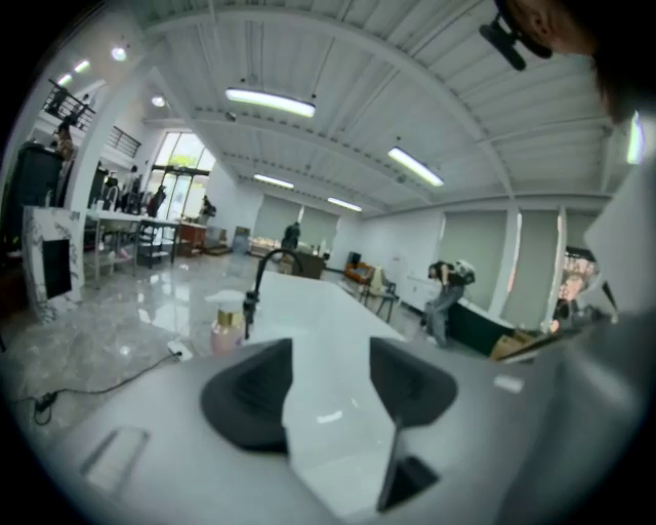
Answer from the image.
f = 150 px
- straight-line distance the bottle at column 226, row 330 to the black gooseneck tap at column 251, row 300: 0.37 meters
- the bottle at column 226, row 330 depth value: 0.19 meters
- the black gooseneck tap at column 251, row 300 camera distance: 0.53 meters
- pixel column 322, row 348 depth (from camera): 1.12 meters
